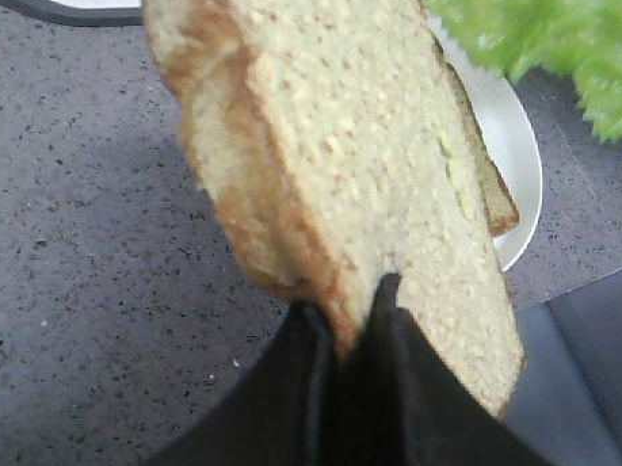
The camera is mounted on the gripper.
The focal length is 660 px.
Q: Depth to pixel (92, 228), please. Answer in a sentence.
A: In this image, the depth of pixel (92, 228) is roughly 28.8 cm.
Q: If I drew a straight line from pixel (312, 298) to the thick bread slice near (342, 138), how long would it be? Answer in a sentence.
A: The direct distance between pixel (312, 298) and the thick bread slice near (342, 138) works out to 3.2 cm.
Q: How much more depth does pixel (179, 343) have than the thick bread slice near (342, 138)? Answer in a sentence.
A: Relative to the thick bread slice near (342, 138), pixel (179, 343) is further back by 15.6 cm.
